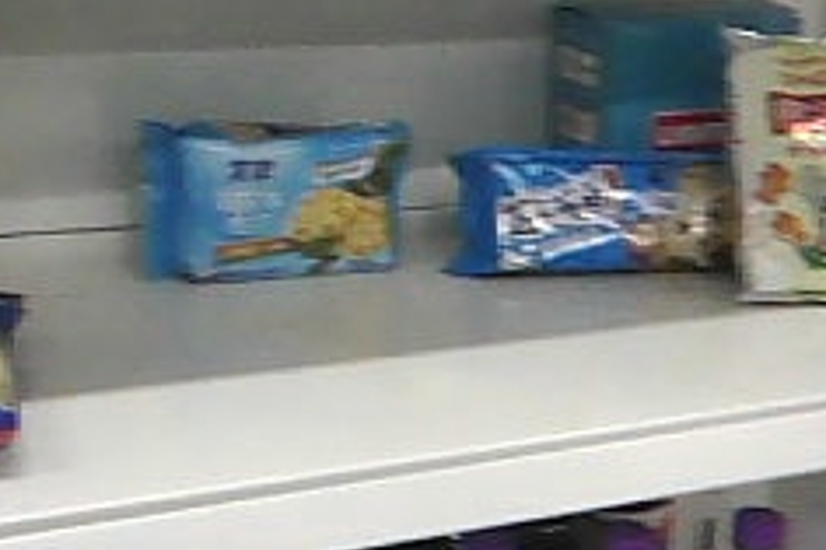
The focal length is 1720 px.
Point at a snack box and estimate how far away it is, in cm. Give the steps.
Location: (635, 68)
Endpoints: (673, 1), (673, 148)
Span in the image = 148 − 1 = 147 px
Physical span ≈ 9.3 cm
Distance from the camera = focal length × physical span ÷ span in the image = 1720 × 9.3 ÷ 147 = 108.8 cm
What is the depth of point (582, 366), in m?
0.895
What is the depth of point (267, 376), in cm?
86.0
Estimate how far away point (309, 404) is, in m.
0.825
